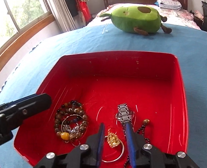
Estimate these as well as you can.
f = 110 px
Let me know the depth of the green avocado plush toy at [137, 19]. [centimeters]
31.8 centimeters
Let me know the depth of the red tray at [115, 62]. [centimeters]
22.4 centimeters
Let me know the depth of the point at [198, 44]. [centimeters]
26.4 centimeters
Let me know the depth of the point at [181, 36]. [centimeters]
30.6 centimeters
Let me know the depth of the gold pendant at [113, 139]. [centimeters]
16.2 centimeters
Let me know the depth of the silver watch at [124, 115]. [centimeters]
16.9 centimeters
